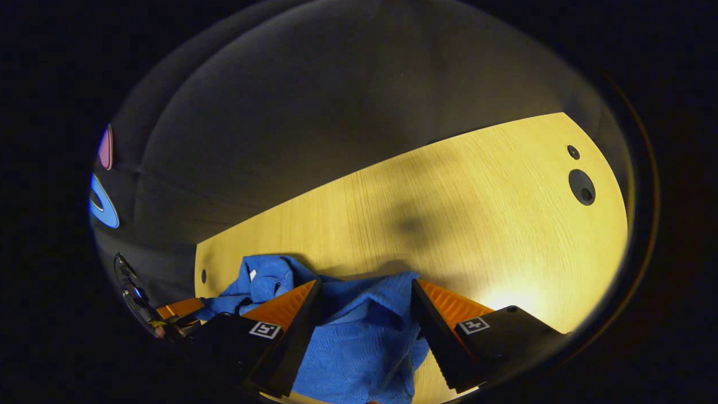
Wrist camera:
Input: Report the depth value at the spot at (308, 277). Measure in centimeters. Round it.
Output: 20 cm.
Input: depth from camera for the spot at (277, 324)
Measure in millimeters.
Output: 72 mm.
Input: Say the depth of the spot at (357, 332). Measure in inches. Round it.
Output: The camera is 5 in from the spot at (357, 332).
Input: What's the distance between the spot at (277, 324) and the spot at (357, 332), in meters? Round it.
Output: roughly 0.10 m
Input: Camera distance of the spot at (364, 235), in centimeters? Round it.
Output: It's about 22 cm away.
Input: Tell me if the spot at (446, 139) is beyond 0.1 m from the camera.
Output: yes
